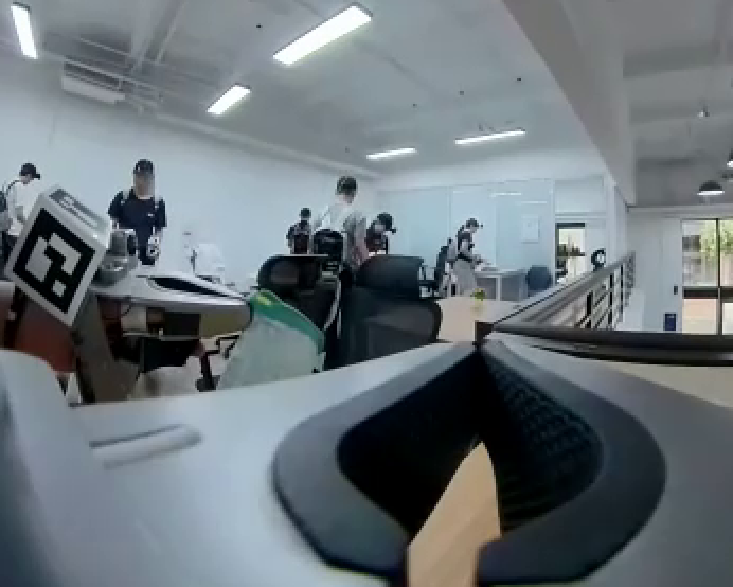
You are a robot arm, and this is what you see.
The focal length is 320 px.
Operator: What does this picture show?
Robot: A wide view of a bright white room where several people in caps stand and work, with dark office chairs and part of a gripper in the foreground.
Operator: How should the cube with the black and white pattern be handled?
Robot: Gently, without covering or scratching its pattern
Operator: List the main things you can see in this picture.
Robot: People, office chairs, ceiling lights, a railing, a marker cube, a gripper
Operator: how far away is the point at <270, 342> from the camera in this shot
Give it in feet.
Robot: That's 1.0 ft.
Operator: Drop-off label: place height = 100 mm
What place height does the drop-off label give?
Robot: 100 mm
